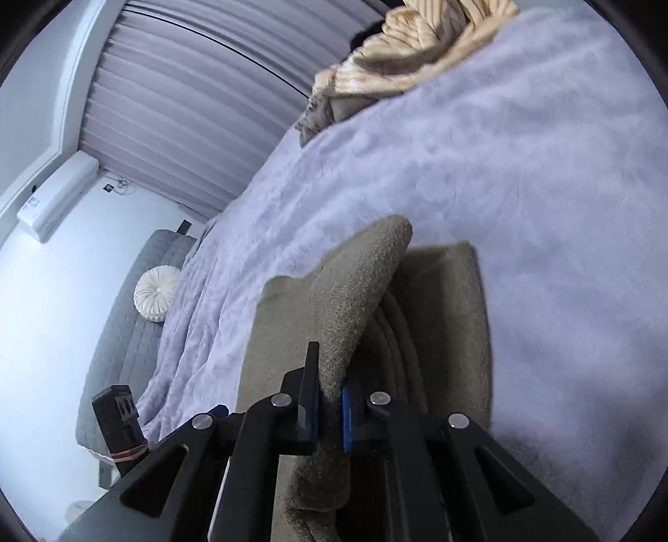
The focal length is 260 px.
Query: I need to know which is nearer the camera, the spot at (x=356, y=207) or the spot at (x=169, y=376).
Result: That would be the spot at (x=356, y=207).
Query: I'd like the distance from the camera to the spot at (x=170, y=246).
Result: About 1.621 meters.
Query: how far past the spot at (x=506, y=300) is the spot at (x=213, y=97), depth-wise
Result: Around 1.140 meters, I think.
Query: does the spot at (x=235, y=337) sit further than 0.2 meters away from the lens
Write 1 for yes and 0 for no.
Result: 1
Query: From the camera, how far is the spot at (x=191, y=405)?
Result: That's 0.568 meters.
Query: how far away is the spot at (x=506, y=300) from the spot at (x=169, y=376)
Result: Roughly 1.062 meters.
